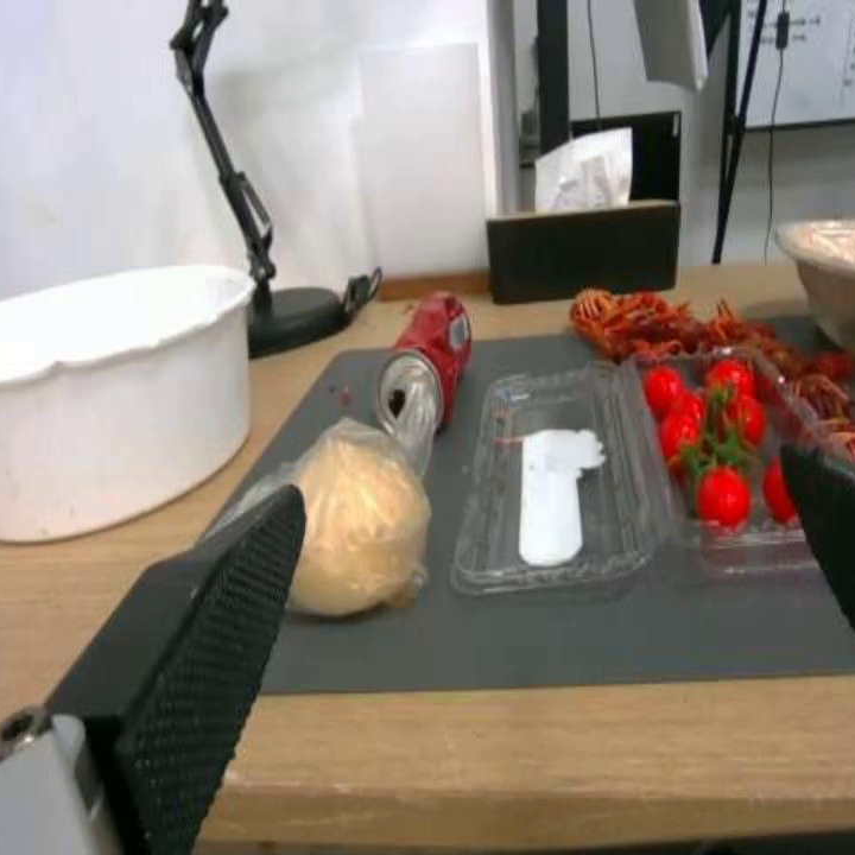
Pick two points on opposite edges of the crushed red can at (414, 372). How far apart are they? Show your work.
True size ≈ 5.5 cm
Endpoints: (387, 359), (456, 393)
Size in pixels = √((456 - 387)² + (393 - 359)²) = 77 px
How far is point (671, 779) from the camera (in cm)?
20.6
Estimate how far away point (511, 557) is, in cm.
31.1
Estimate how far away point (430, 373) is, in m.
0.413
